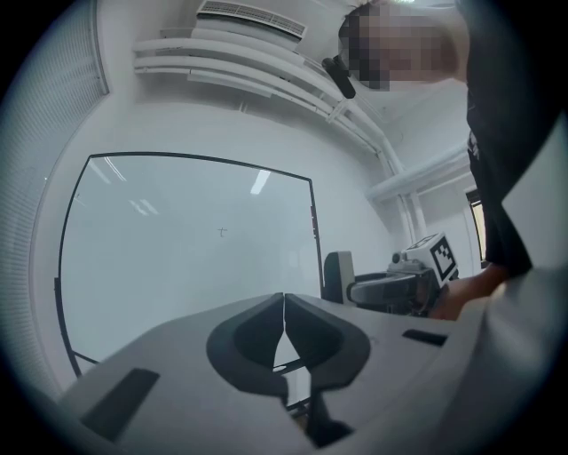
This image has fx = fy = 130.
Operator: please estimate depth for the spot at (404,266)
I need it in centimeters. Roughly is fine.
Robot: 17 centimeters
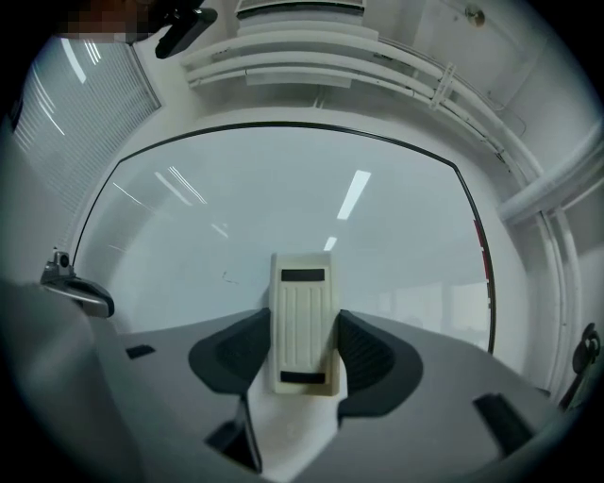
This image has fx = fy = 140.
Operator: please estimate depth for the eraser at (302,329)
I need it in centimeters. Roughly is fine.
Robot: 9 centimeters
